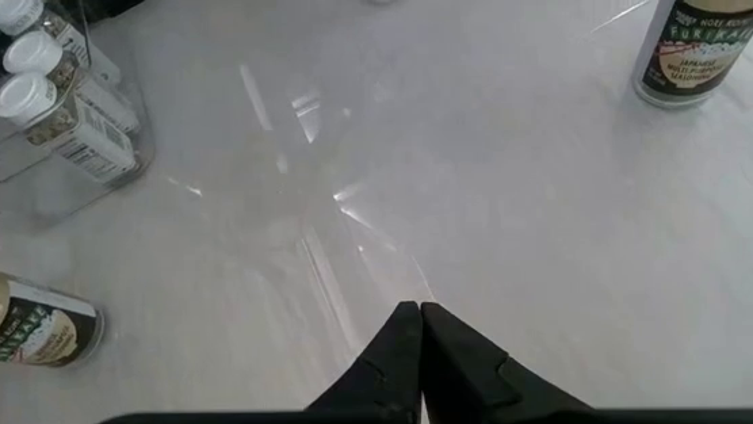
How far the fingers are from the white-topped jar located at (35, 54)?
0.430 m.
How far the fingers are from the tan-topped spice jar located at (11, 323)?
0.317 m.
